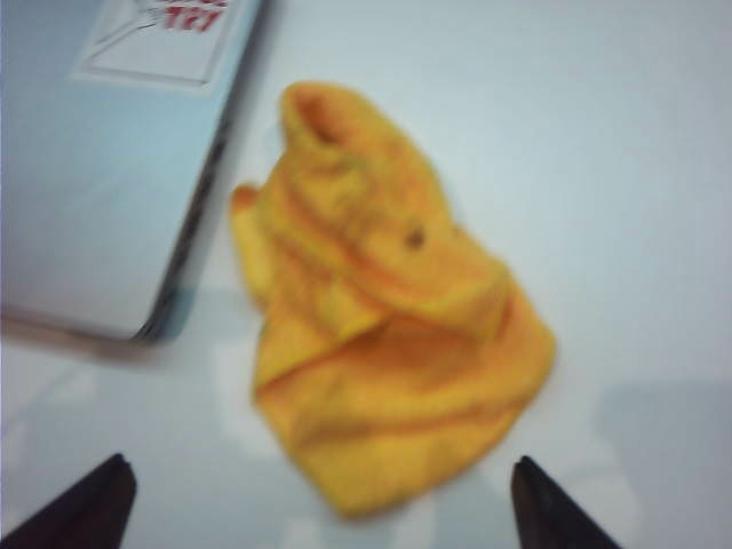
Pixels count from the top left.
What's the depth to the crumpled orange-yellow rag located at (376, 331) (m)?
0.249
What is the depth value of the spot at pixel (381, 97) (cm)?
30.9
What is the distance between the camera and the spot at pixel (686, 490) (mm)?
228
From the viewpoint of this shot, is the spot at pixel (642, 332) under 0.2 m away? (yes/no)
No.
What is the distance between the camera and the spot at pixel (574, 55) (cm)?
30.5
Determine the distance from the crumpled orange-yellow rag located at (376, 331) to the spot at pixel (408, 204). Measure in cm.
6.3
